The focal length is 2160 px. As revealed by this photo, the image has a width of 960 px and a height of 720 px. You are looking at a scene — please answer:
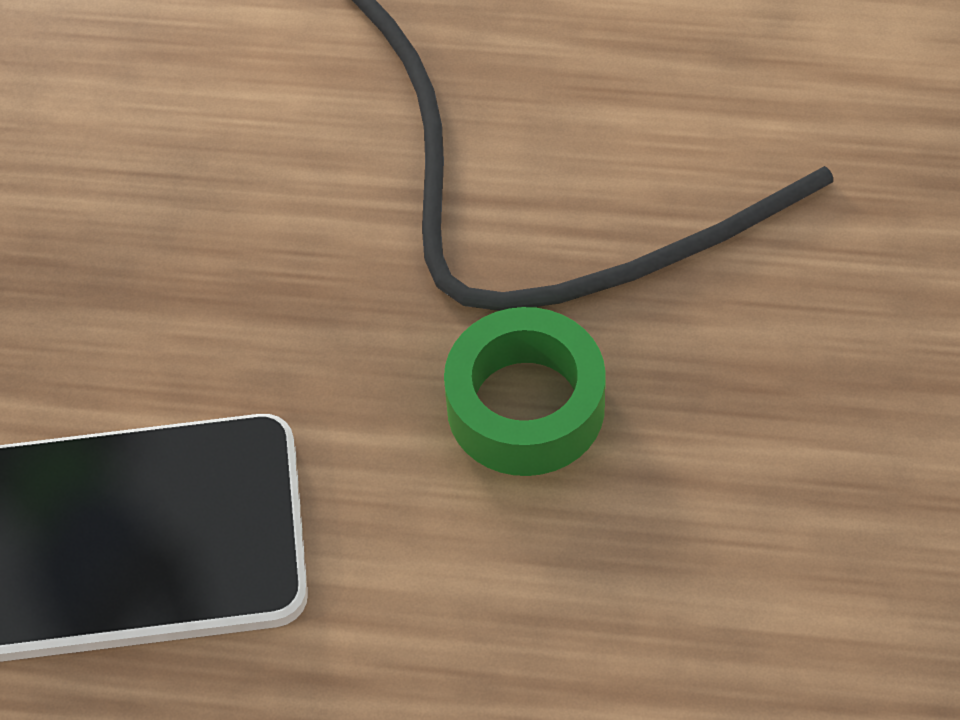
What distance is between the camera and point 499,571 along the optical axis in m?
0.64

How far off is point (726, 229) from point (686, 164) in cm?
3.3

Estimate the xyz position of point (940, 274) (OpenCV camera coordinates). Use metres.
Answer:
(0.147, -0.027, 0.689)

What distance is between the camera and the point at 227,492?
0.65m

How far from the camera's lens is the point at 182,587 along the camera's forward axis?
0.63m

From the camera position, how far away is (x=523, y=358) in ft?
2.21

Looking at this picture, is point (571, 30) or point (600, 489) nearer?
point (600, 489)

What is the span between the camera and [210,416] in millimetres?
671

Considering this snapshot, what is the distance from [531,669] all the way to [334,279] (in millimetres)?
150

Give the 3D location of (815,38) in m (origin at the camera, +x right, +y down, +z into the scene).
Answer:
(0.115, -0.110, 0.742)

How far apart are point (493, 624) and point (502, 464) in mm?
51

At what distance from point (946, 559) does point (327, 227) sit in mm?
225

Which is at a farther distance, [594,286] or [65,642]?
[594,286]

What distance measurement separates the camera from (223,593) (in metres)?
0.63

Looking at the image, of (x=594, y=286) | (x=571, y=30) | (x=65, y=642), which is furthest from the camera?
(x=571, y=30)

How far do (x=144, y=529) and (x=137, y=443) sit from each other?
3.0 cm

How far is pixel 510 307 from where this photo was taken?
2.243ft

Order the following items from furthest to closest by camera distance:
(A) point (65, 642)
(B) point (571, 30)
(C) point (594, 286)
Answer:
(B) point (571, 30)
(C) point (594, 286)
(A) point (65, 642)

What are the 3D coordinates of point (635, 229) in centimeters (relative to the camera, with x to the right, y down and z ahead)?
(5.0, -4.2, 70.2)

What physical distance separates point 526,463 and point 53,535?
0.14 meters

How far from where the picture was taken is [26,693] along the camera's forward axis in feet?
2.05

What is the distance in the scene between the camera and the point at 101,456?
2.151ft

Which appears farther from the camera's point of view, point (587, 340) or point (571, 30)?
point (571, 30)
